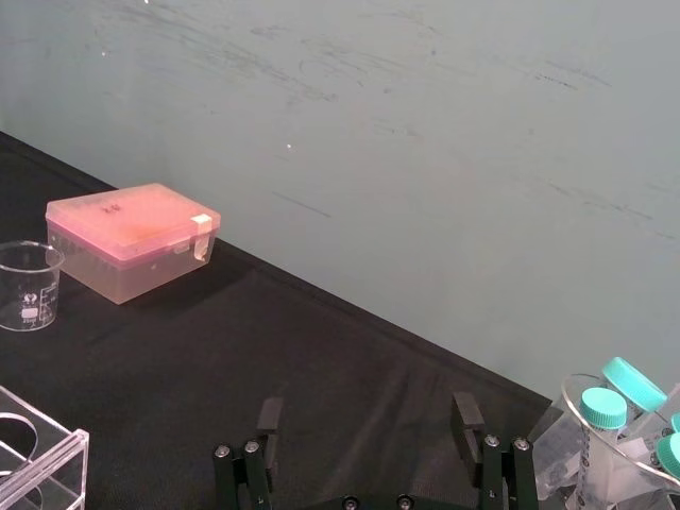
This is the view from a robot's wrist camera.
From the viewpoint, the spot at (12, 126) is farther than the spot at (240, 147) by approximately one hundred sixty-nine millimetres.
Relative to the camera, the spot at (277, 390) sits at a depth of three hundred three millimetres.
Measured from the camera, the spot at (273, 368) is three hundred twenty-one millimetres away.
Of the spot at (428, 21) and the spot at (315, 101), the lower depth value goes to the spot at (428, 21).
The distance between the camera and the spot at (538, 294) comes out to six hundred forty-two millimetres.
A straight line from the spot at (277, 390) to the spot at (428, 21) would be five hundred thirty-one millimetres long.
